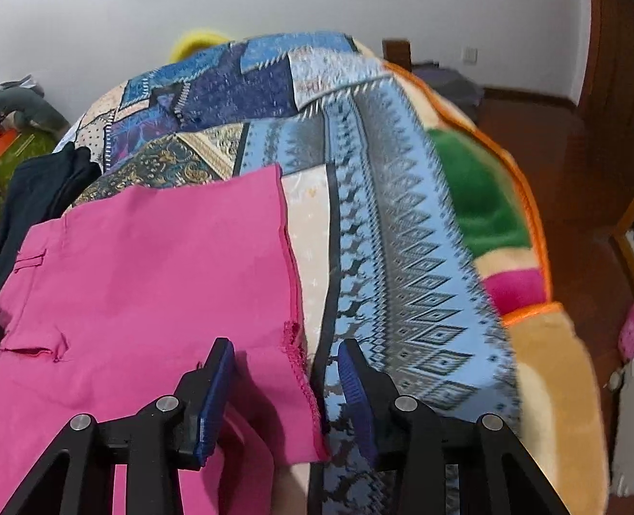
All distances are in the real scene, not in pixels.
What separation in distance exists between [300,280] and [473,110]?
4.118 ft

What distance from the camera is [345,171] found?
23.1 centimetres

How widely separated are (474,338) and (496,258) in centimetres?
7.4

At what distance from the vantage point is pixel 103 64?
929 mm

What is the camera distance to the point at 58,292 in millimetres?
190

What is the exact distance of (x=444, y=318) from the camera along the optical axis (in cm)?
13.0

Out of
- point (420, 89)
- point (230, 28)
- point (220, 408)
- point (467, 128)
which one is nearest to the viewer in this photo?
point (220, 408)

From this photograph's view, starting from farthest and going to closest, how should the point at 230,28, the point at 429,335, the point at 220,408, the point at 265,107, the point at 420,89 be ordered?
the point at 230,28
the point at 265,107
the point at 420,89
the point at 429,335
the point at 220,408

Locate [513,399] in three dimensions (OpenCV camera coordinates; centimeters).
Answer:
(7.9, 5.2, 8.8)

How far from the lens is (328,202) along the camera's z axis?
224 mm

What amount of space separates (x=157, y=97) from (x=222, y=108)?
0.177 metres

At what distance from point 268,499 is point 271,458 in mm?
19

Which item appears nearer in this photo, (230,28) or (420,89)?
(420,89)

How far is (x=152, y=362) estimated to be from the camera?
13.6 centimetres

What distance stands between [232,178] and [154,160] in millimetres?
103

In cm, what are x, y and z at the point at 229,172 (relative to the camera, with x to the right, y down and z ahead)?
(-8.5, -8.5, 27.8)

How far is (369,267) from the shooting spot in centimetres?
18.1

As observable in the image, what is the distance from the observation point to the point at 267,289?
0.584 ft

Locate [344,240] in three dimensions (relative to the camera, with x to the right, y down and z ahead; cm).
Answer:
(1.9, -1.1, 19.9)

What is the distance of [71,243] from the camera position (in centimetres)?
22.4

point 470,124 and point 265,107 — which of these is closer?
point 470,124

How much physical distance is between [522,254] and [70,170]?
21.42 inches

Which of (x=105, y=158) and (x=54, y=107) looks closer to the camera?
(x=105, y=158)
